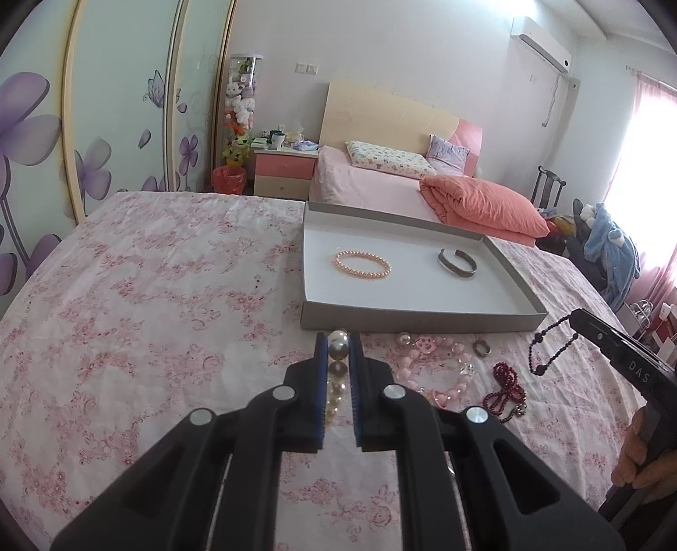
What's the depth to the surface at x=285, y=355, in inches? 8.5
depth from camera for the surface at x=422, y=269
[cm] 35.5
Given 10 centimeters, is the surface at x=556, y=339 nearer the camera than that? No
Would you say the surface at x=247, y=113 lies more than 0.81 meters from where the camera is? Yes
